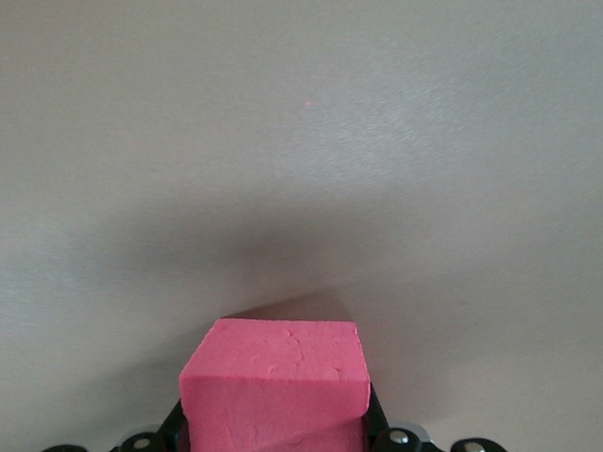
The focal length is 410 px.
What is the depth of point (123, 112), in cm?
16.9
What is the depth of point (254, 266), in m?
0.180
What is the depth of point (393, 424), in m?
0.191
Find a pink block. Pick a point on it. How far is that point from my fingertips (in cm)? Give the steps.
Where the fingertips would meet: at (280, 399), depth ≈ 16.4 cm
Pink block: at (275, 391), depth ≈ 12.5 cm
Ahead = object depth - fingertip depth = 12.5 - 16.4 = -3.9 cm
Right of the fingertips ≈ 0.1 cm
Down from the fingertips ≈ -1.7 cm
Distance = √(ahead² + right² + down²) = √((-3.9)² + 0.1² + (-1.7)²) = 4.3 cm
